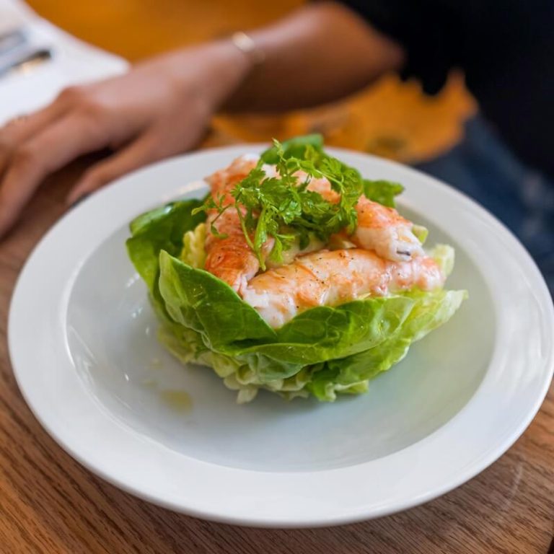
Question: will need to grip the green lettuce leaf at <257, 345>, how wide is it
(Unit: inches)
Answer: 3.8 in

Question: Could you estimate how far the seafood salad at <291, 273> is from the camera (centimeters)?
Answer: 46.1 cm

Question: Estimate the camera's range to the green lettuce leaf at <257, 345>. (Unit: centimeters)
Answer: 44.9 cm

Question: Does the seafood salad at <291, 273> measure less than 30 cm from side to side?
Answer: yep

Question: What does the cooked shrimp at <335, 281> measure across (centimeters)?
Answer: 2.5 cm

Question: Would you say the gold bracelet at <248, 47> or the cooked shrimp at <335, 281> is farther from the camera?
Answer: the gold bracelet

